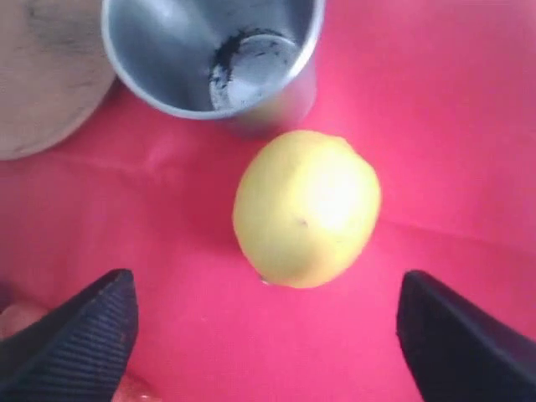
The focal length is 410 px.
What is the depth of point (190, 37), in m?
0.195
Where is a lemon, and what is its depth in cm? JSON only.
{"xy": [306, 205], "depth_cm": 14.7}
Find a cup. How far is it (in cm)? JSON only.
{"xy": [219, 50], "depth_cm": 21.7}
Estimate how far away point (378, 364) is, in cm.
18.5
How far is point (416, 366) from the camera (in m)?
0.098
